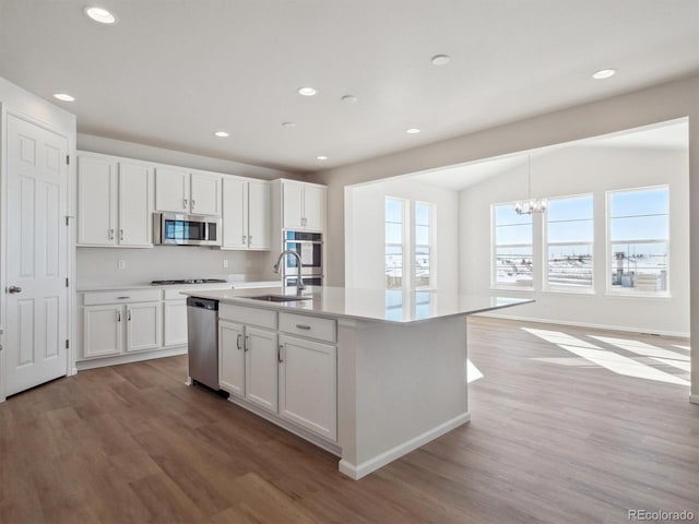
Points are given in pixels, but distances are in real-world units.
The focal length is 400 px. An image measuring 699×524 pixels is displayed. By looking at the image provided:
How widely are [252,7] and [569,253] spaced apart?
6898mm

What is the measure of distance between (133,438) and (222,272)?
3492 mm

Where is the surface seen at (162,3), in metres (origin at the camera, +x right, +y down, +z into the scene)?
(-1.08, -1.50, 2.34)

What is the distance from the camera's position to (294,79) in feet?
10.9

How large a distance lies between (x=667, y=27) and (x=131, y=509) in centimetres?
408

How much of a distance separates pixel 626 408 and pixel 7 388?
16.2ft

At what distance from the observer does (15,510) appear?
1.84m

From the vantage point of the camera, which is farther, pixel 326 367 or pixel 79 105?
pixel 79 105

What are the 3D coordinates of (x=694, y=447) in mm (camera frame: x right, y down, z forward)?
(2079, 1117, 2441)

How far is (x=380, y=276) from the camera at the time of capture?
23.9ft

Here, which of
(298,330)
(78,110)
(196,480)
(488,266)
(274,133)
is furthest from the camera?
(488,266)

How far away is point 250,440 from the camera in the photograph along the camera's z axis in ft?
8.41

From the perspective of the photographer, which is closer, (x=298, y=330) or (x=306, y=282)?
(x=298, y=330)

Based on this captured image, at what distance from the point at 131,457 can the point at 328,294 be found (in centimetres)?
168

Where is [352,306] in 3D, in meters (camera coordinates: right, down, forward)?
(0.02, 0.26, 2.41)

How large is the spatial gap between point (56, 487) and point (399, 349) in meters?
1.90

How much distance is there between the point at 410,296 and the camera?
9.78 feet

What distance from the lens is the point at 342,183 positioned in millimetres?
6273

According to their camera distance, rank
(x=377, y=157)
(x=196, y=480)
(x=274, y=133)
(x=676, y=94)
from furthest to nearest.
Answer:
(x=377, y=157) → (x=274, y=133) → (x=676, y=94) → (x=196, y=480)

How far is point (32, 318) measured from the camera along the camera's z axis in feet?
11.8

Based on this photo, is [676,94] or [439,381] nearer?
[439,381]

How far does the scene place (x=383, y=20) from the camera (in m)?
2.51

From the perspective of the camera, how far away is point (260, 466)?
223 centimetres
